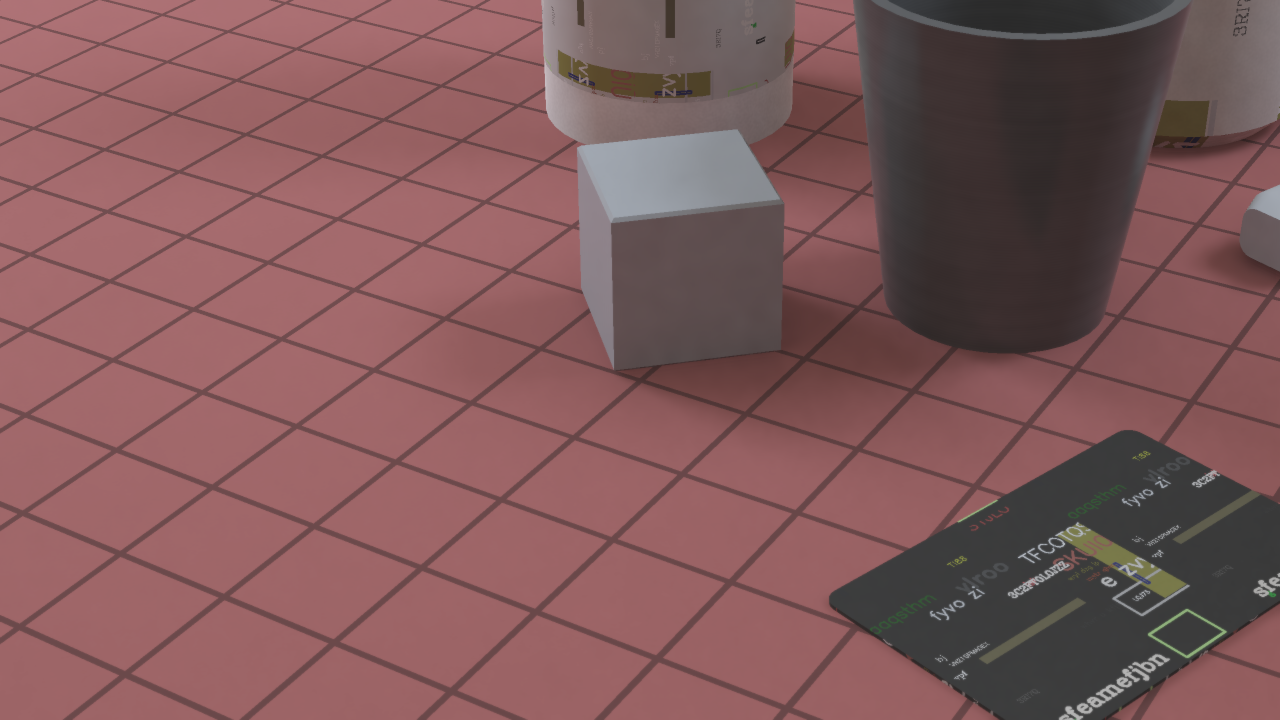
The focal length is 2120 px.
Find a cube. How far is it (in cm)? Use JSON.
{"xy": [680, 249], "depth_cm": 43.7}
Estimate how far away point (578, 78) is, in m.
0.537
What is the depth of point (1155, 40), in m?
0.415
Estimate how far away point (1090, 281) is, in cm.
44.9
